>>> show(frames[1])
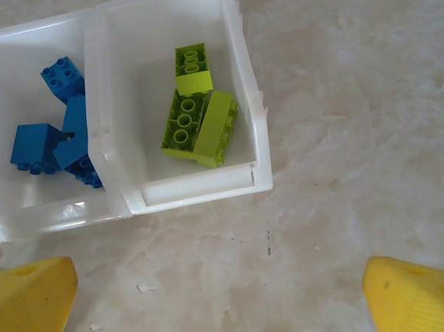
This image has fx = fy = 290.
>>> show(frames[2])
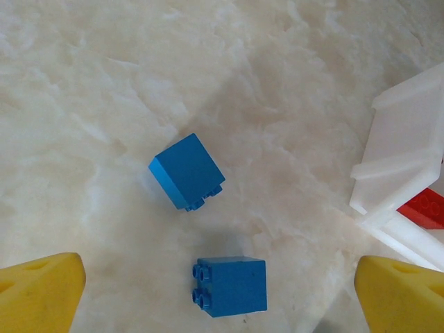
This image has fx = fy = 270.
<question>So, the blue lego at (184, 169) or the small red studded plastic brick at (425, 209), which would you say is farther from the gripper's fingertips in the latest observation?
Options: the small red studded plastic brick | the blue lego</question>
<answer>the small red studded plastic brick</answer>
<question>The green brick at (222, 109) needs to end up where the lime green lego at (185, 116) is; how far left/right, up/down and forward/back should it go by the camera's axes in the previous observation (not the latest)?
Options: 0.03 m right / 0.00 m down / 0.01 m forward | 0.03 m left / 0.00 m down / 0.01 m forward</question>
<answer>0.03 m left / 0.00 m down / 0.01 m forward</answer>
